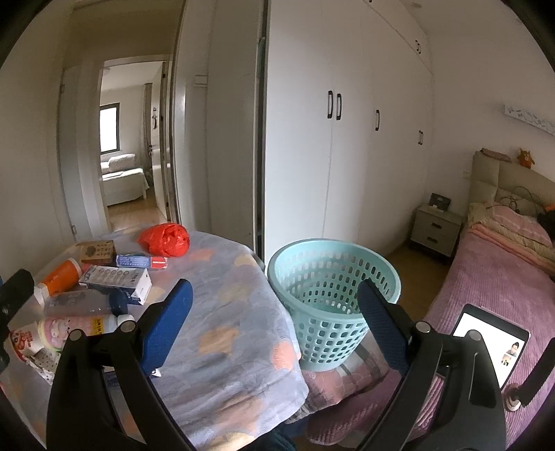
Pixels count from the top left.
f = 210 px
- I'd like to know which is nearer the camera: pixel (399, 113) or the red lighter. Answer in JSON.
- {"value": null}
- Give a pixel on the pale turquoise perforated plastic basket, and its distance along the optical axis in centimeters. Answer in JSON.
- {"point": [333, 298], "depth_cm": 54}
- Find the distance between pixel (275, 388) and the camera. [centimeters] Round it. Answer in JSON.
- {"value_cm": 19}
